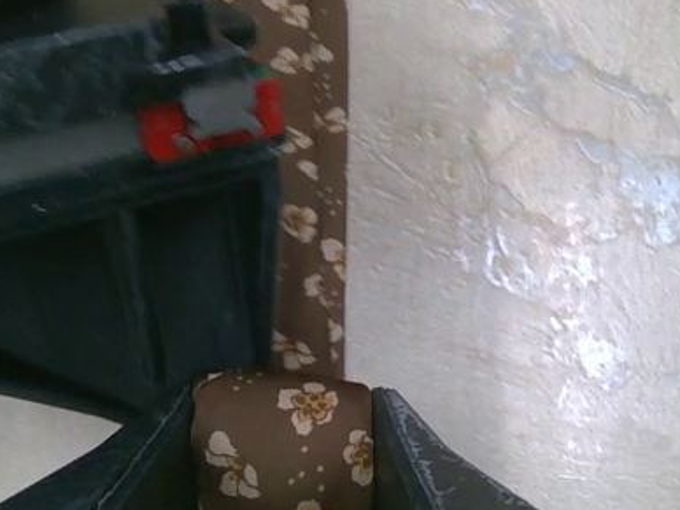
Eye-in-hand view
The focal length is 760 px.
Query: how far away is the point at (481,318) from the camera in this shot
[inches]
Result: 7.4 inches
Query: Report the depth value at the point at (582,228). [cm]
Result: 19.5 centimetres
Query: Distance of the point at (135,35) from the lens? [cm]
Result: 8.9 centimetres
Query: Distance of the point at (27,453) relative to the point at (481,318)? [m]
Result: 0.114 metres
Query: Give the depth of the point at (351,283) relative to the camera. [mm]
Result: 189 millimetres
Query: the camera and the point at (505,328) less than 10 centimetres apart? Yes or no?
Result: no
